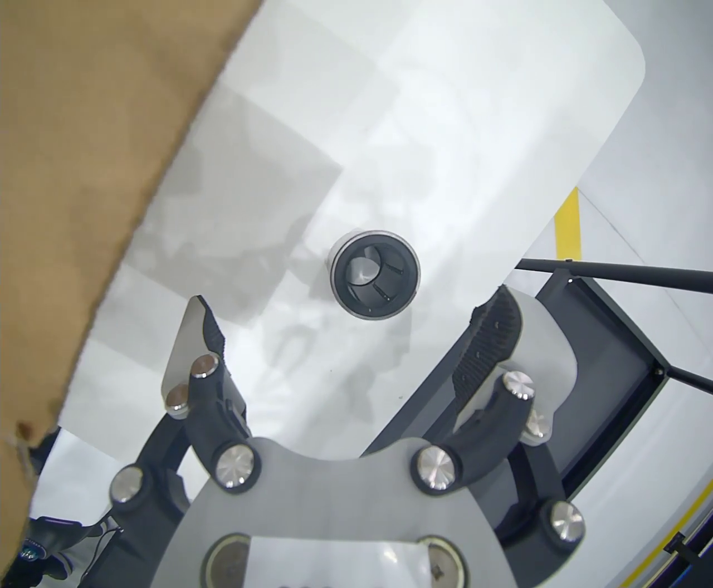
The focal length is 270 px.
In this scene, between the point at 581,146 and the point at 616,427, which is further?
the point at 616,427

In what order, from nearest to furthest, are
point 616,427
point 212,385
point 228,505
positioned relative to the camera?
1. point 228,505
2. point 212,385
3. point 616,427

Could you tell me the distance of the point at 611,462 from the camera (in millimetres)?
1148

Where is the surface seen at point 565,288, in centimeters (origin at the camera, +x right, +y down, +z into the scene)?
(40.9, 0.4, 47.1)

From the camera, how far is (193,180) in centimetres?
19.5

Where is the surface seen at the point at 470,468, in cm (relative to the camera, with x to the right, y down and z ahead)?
(2.8, 4.2, 5.8)

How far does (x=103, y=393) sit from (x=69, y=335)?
0.059m

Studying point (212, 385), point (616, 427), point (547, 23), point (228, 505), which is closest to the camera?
point (228, 505)

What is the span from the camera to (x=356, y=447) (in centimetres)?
24.9

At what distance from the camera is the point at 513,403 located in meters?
0.067

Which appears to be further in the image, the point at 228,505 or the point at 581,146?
the point at 581,146

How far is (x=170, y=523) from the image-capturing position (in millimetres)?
58

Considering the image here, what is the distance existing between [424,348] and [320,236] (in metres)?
0.133

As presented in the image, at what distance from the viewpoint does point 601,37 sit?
0.627 feet

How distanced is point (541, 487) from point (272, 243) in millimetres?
200

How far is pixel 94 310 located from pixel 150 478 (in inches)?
8.37

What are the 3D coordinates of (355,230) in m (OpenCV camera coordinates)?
(0.006, -0.044, 0.210)

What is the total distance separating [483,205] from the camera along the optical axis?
0.212 meters

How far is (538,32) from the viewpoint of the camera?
18.7cm

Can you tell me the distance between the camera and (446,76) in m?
0.190

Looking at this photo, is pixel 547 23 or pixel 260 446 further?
pixel 547 23

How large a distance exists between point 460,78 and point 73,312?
35.2 centimetres
